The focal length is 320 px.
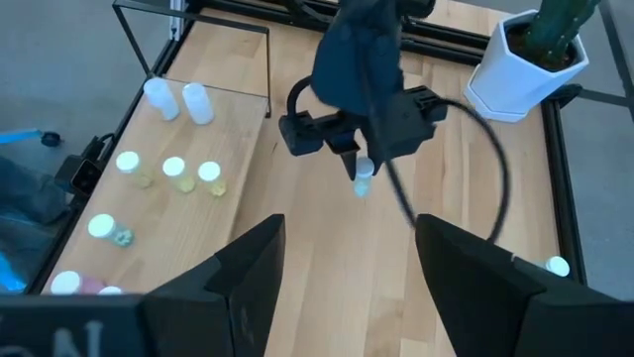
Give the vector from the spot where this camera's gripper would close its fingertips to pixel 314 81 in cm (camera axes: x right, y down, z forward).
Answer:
(-1.1, -8.7, 12.2)

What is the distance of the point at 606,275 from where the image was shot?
1.40 m

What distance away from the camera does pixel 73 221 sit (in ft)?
1.50

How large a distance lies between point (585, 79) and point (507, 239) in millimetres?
2026

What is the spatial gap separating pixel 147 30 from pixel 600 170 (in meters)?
2.57

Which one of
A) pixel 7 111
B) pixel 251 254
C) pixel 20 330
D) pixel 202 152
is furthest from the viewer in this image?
pixel 7 111

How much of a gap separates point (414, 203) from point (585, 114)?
189.7cm

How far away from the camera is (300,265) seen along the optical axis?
1.511ft

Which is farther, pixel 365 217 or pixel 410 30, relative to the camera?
pixel 410 30

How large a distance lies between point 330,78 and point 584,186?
6.226ft

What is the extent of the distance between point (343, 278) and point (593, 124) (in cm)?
203.2

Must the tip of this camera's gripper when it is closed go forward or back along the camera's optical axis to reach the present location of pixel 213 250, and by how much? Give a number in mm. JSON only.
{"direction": "forward", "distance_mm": 307}

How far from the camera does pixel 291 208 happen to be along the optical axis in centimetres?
49.6

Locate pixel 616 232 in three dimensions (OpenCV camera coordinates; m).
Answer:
(1.421, 0.263, 1.485)

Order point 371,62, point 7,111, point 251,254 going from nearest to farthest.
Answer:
point 251,254, point 371,62, point 7,111

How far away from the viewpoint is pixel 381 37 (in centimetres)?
20.5

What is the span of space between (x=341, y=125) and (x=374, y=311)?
27.1cm

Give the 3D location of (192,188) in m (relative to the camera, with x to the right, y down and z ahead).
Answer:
(-0.172, 0.017, 0.446)

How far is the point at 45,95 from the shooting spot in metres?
1.56

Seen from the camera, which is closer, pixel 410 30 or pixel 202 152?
pixel 202 152

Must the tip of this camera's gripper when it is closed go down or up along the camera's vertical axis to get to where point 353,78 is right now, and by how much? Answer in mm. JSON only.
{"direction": "up", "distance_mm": 88}

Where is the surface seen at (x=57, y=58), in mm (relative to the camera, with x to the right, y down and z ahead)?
(-1358, -625, 1660)

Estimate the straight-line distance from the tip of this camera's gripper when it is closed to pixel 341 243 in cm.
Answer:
38.0

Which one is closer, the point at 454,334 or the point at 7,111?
the point at 454,334

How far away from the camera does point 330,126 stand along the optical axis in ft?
1.08

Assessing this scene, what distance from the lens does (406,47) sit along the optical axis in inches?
25.83

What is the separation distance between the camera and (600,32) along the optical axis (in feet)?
6.85
